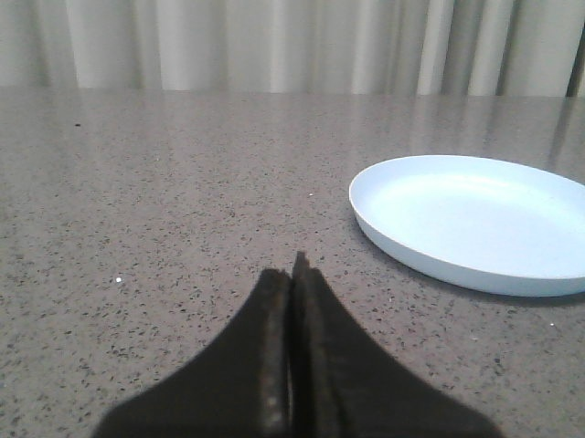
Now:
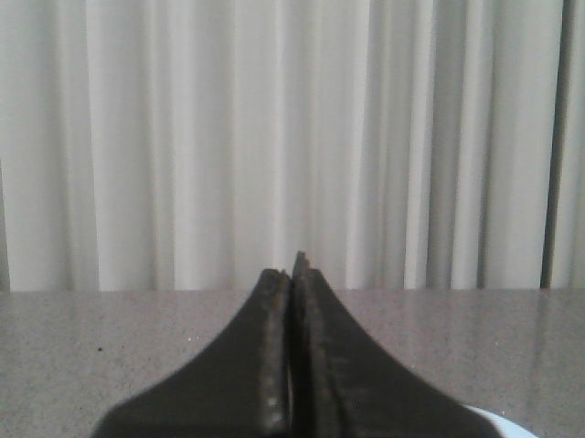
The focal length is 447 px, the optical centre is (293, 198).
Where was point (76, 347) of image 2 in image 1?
[52, 124]
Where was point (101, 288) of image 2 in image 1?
[80, 85]
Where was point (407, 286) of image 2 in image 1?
[420, 92]
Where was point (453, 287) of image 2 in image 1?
[470, 93]
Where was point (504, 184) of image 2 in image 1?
out of view
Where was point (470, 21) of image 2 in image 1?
out of view
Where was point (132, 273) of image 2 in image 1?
[114, 70]
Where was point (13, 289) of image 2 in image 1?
out of view
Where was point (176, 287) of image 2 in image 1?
[164, 86]
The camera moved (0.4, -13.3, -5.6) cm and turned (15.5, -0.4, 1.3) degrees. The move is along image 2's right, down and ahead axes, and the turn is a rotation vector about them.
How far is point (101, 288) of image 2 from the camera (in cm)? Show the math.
Same point in image 1: (80, 85)
Lens distortion: small
Corrected for the turn = (80, 85) rotated by (-15.5, 0.4, -1.3) degrees = (89, 213)
Shift in y = 213 - 288 = -75 px
Pixels from centre = 213 - 198 = 15 px
Depth = (focal length × move down - pixels from centre × move ahead) / shift = (447 × (-13.3) - 15 × (-5.6)) / (-75) = (-5945.1 - (-84)) / (-75) = -5861.1 / (-75) = 78.1 cm
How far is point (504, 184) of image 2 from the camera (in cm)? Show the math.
Same point in image 1: out of view, so can't triangulate
Depth by eye ≈ 80.1 cm
